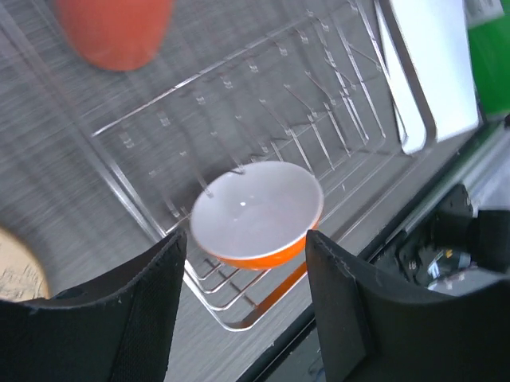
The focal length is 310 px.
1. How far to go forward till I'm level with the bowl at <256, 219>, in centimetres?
Ignoring sideways offset, the bowl at <256, 219> is ahead of the fingertips along the approach axis by 7.9 centimetres.
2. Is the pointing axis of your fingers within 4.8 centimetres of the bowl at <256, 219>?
no
